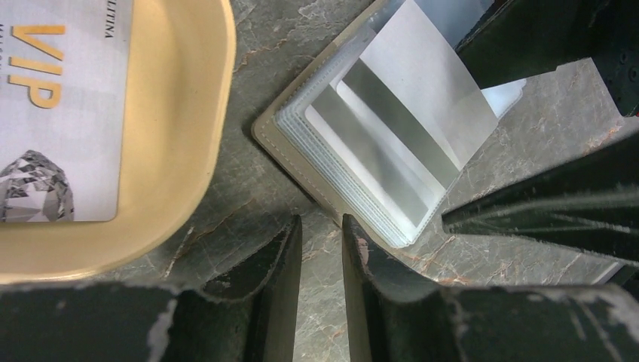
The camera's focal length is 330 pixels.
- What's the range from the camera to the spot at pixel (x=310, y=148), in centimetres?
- Looks like 14.1 centimetres.
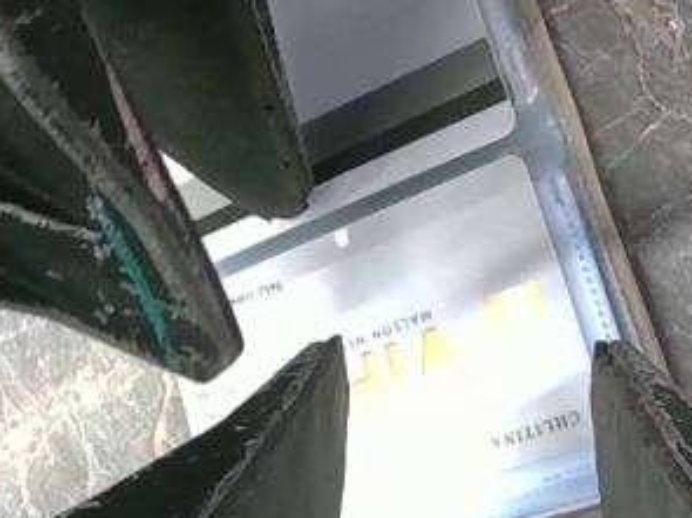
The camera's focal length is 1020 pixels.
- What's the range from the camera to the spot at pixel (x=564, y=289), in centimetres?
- Looks like 18.1 centimetres.
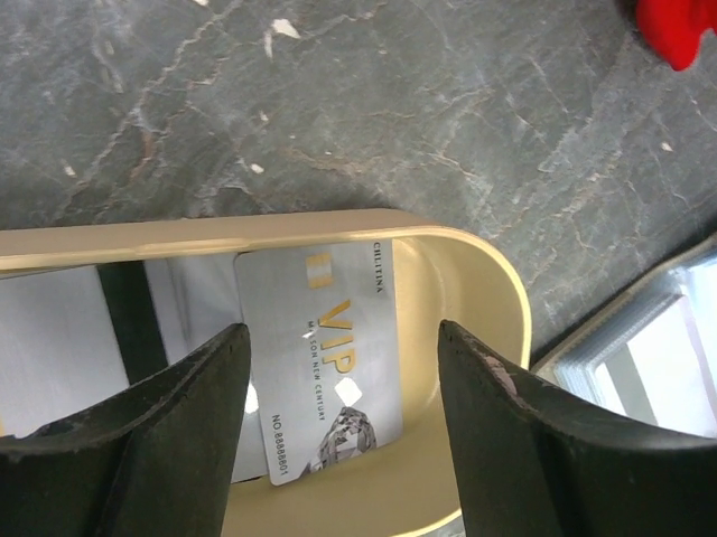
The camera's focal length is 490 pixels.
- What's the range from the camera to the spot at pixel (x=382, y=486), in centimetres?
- Looks like 17.1 centimetres.
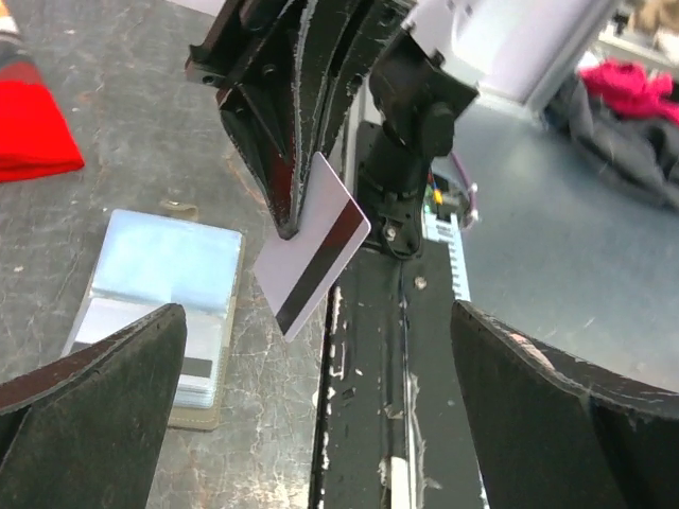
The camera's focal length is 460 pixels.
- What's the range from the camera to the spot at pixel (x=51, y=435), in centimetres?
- Looks like 7.3 centimetres.
